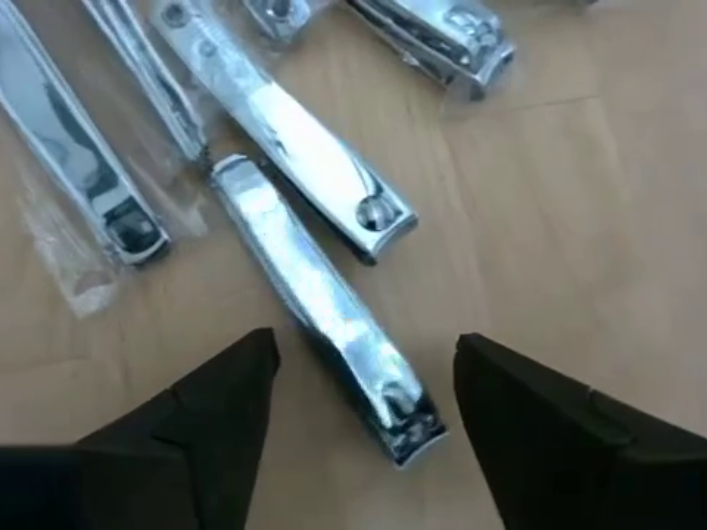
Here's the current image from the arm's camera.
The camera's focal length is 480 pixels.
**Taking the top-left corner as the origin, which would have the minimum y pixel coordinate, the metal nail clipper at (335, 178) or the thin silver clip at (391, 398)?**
The metal nail clipper.

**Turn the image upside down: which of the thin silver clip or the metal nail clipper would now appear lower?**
The metal nail clipper.

